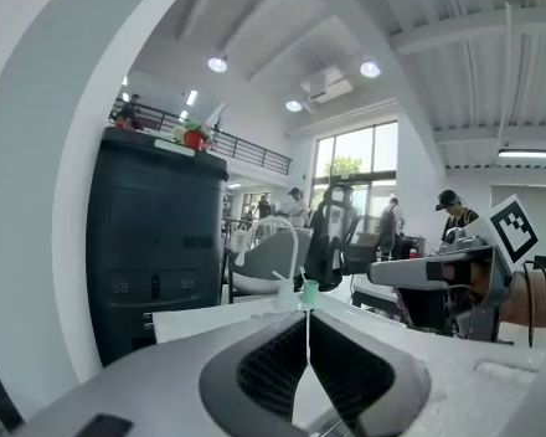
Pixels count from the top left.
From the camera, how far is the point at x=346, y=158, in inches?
Approximately 234.3 in.
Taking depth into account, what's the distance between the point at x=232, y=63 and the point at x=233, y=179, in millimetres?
It's about 3741 mm.
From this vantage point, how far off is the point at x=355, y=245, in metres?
Around 1.737 m.
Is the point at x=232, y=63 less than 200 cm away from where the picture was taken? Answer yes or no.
no
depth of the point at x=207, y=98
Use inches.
The depth is 214.1 in.
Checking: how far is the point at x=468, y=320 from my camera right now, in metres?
It's 0.120 m away.
